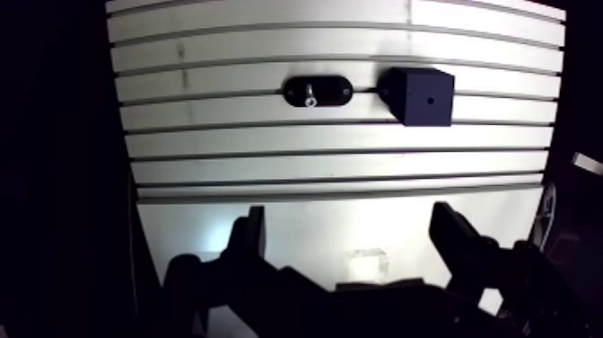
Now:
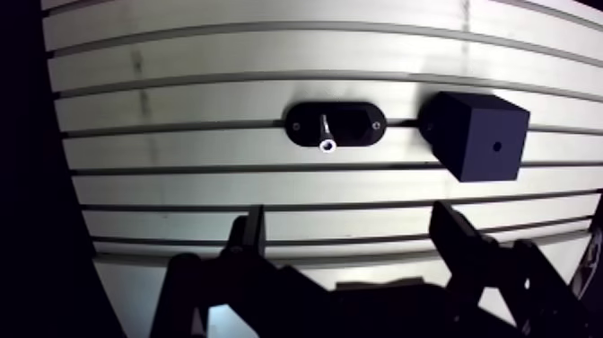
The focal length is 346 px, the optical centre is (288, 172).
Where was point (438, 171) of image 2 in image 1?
[396, 125]
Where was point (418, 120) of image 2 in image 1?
[377, 87]
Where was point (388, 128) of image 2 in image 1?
[355, 94]
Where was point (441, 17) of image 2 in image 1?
[390, 15]
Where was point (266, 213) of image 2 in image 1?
[271, 157]
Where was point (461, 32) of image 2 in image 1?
[406, 25]
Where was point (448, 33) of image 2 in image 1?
[396, 26]
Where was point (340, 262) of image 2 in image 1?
[327, 196]
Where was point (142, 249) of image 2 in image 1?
[176, 191]
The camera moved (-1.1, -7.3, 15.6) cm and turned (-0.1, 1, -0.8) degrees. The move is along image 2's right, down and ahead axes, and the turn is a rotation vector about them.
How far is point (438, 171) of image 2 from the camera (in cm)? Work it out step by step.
Match in image 1: (396, 125)
Lens distortion: too large to triangulate
Depth by eye ≈ 37.7 cm
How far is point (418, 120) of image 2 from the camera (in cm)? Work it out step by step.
Match in image 1: (377, 87)
Lens distortion: too large to triangulate
Depth by eye ≈ 35.2 cm
